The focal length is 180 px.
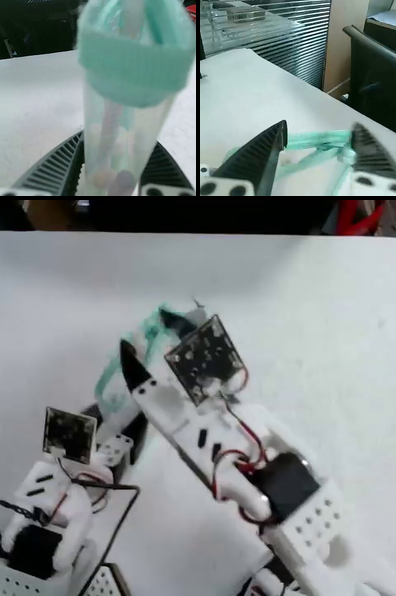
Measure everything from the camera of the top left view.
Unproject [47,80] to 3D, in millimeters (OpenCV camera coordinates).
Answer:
(-103, -36, 374)

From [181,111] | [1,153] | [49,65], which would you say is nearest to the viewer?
[1,153]

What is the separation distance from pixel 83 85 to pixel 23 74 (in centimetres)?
13.2

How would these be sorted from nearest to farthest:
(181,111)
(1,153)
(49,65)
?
(1,153), (181,111), (49,65)

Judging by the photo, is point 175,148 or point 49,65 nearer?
point 175,148

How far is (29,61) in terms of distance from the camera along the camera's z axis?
1.393 feet

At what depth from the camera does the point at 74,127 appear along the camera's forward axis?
0.943 feet

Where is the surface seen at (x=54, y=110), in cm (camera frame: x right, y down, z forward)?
(-7.4, 2.2, 31.3)

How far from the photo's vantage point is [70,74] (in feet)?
1.275

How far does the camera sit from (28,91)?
0.349 metres

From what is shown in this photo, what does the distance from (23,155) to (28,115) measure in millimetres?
74

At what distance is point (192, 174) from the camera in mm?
231

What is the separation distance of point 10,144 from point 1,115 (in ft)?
0.207

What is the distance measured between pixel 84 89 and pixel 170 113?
0.157 m

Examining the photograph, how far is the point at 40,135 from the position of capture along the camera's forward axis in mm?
276

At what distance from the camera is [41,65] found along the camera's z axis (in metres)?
0.414

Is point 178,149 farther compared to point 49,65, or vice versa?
point 49,65

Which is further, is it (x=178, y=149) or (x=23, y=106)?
(x=23, y=106)

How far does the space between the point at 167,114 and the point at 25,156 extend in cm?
22.2

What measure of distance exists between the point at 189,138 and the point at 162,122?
43mm

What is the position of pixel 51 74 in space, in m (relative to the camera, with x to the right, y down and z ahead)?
(-0.098, -0.049, 0.389)

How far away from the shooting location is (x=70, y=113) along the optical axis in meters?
0.308

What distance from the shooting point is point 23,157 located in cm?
25.0
